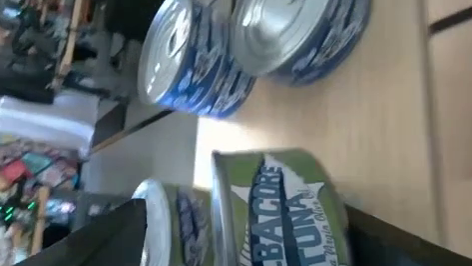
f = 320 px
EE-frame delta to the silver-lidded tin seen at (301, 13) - right 4 cm; up 7 cm; forward 9 cm
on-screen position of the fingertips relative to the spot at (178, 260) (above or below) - above
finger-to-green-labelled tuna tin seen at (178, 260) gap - 9 cm
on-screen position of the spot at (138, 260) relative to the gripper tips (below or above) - below
